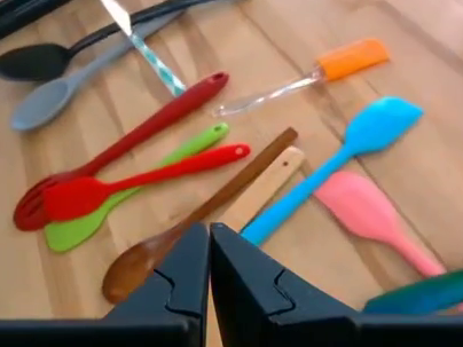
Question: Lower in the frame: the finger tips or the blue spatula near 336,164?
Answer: The finger tips.

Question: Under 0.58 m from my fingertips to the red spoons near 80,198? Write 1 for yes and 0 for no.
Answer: 1

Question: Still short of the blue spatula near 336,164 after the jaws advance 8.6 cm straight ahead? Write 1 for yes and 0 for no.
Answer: 1

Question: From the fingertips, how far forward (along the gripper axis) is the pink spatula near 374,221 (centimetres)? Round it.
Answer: 16 cm.

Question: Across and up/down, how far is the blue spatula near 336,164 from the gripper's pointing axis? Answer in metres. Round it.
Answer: 0.12 m to the right / 0.04 m down.

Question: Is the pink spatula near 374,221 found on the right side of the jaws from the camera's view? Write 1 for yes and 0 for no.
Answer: 1

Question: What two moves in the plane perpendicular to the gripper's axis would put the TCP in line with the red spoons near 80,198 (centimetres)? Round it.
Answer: 11 cm to the left / 9 cm down.

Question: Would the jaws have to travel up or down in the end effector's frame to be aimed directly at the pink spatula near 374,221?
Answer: Down.

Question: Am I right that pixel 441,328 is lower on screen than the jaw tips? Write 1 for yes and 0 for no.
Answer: 1.

